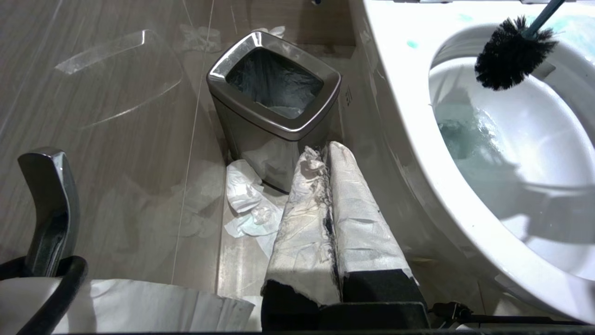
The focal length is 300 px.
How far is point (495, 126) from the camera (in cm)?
58.1
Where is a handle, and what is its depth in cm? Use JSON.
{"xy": [44, 162], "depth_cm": 11.4}
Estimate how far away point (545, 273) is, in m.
0.314
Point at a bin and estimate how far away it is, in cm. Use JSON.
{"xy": [273, 85], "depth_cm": 71.4}
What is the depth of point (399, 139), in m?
0.424
